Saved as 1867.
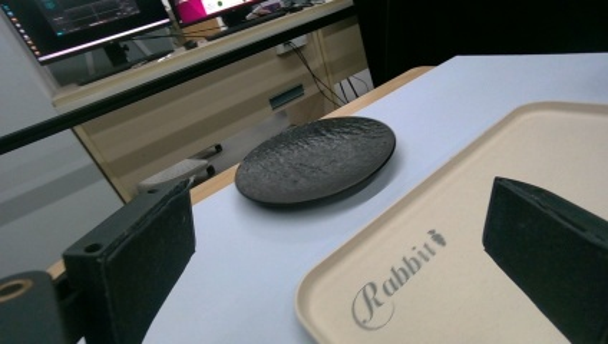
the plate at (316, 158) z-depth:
41.5 cm
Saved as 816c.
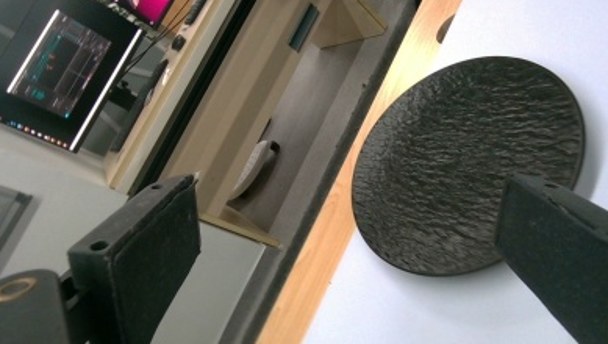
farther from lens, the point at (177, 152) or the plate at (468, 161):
the point at (177, 152)
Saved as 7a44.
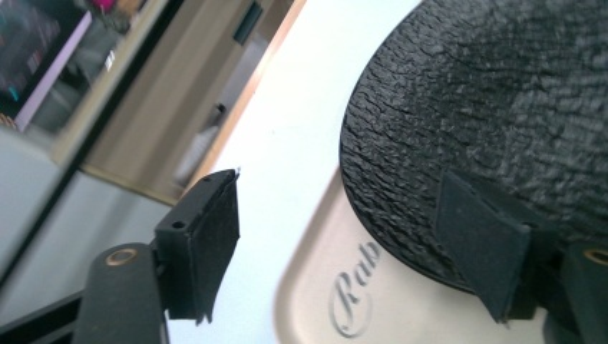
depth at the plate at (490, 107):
16.8 cm
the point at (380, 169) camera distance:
19.0 cm
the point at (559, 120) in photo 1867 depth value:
34.3 cm
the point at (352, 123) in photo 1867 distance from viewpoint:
44.9 cm
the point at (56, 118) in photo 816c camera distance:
135.3 cm
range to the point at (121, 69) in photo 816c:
143.1 cm
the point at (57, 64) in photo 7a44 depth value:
135.5 cm
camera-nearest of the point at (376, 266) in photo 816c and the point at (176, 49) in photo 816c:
the point at (376, 266) in photo 816c
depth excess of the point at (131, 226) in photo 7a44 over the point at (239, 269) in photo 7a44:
102.0 cm
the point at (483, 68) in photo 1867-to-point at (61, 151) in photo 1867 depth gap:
57.7 cm
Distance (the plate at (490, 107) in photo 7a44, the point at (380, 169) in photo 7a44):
6.7 cm
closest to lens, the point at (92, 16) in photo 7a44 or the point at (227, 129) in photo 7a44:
the point at (227, 129) in photo 7a44
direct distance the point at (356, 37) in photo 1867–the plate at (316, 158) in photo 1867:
150.6 cm
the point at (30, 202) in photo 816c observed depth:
102.9 cm
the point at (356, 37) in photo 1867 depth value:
171.0 cm
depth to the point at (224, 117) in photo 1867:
146.0 cm
